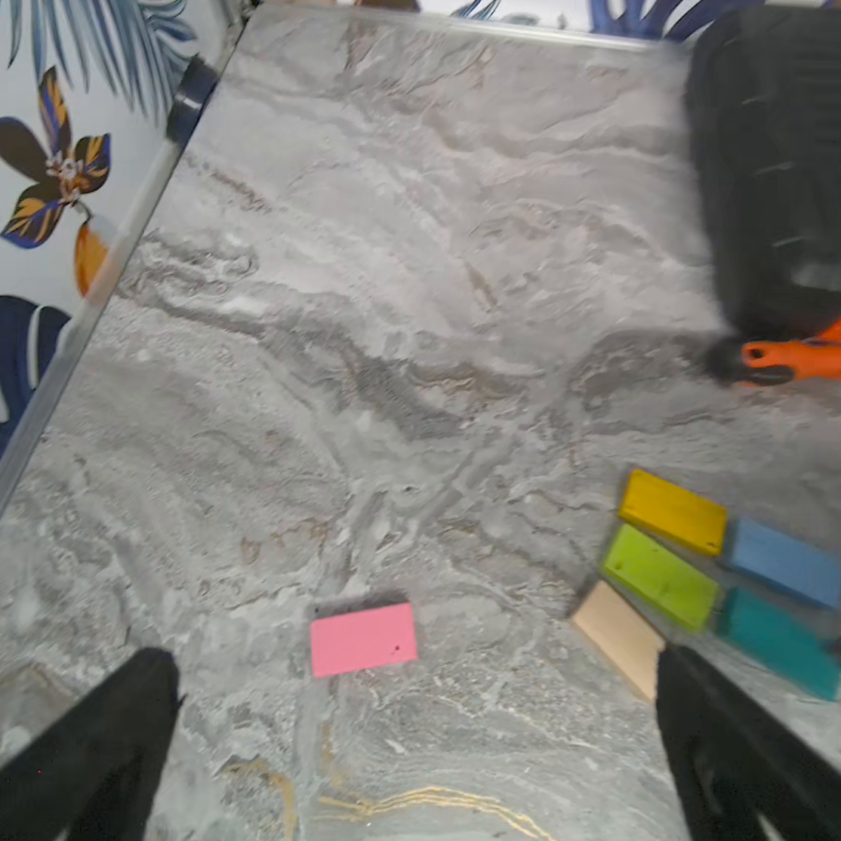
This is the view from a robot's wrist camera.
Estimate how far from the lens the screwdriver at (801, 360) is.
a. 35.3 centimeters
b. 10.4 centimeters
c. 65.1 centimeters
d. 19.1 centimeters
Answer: a
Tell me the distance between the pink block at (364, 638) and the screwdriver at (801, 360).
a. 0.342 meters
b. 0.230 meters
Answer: a
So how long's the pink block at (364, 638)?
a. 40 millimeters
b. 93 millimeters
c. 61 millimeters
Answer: c
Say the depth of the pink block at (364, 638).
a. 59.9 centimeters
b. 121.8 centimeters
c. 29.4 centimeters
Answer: c
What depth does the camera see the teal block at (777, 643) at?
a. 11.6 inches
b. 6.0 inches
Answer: a
